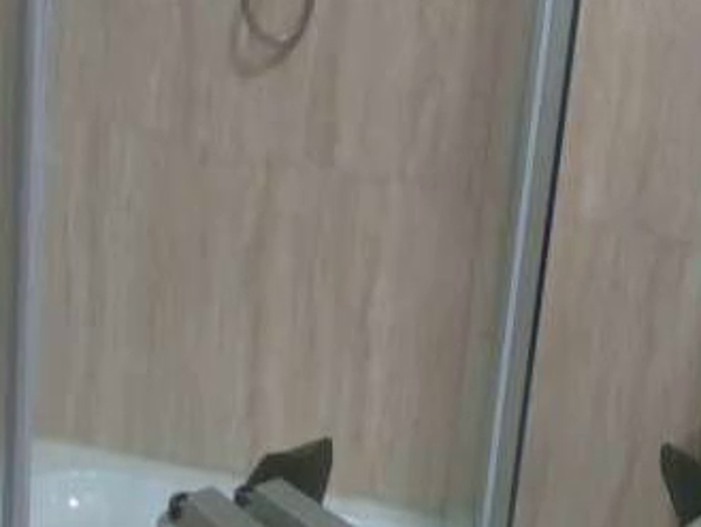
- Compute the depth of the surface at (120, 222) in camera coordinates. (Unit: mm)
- The camera is 1269 millimeters from the surface at (120, 222).
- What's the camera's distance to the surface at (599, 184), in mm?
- About 1161 millimeters.
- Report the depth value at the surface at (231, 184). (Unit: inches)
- That's 48.8 inches.
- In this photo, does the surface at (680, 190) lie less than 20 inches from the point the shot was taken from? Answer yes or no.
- No
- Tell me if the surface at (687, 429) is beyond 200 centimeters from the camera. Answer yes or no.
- No
